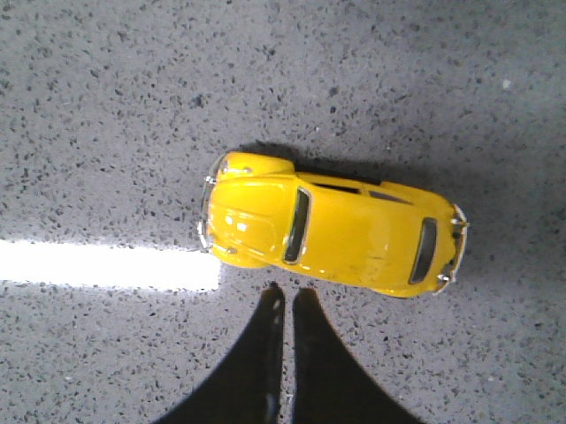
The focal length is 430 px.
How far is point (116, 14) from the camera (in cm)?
19.1
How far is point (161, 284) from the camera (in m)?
0.20
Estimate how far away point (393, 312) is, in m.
0.20
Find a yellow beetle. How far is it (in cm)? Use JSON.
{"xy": [390, 238], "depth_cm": 16.7}
